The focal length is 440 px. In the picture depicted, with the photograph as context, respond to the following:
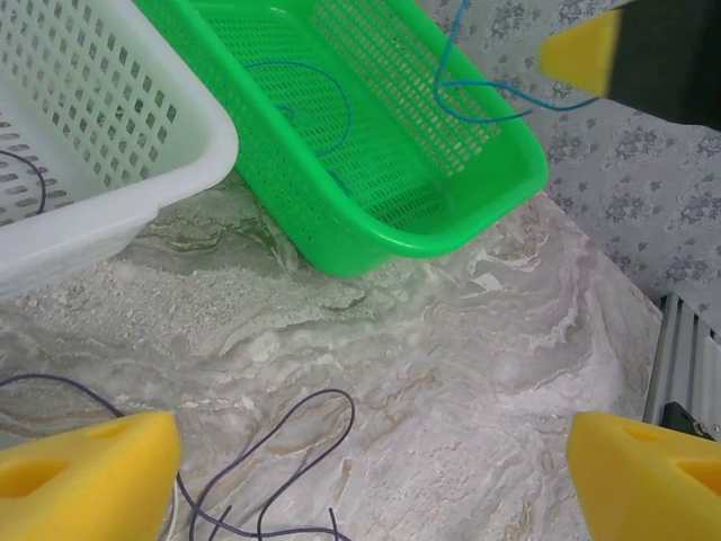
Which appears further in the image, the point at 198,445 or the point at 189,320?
the point at 189,320

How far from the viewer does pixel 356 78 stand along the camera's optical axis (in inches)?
18.72

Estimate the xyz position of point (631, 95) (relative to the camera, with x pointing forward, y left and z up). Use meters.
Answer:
(0.193, -0.117, 0.078)

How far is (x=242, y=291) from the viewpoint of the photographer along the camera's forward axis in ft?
0.954

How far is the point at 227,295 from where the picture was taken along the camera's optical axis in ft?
0.931

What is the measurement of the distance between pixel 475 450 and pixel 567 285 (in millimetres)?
250

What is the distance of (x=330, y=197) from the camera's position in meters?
0.234

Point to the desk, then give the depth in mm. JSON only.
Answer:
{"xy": [484, 338], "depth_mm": 379}

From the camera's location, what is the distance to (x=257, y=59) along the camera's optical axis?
422mm

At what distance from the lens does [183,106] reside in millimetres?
215

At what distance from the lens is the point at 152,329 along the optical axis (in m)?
0.250

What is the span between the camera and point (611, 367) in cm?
44.6

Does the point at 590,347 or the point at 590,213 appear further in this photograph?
the point at 590,213

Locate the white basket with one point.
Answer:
(113, 191)

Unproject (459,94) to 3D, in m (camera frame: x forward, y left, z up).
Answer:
(0.424, -0.090, 0.170)

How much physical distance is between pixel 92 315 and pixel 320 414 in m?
0.141

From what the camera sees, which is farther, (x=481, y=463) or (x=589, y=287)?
(x=589, y=287)

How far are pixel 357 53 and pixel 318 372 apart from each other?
0.349m

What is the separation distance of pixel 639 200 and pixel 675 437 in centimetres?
60.8
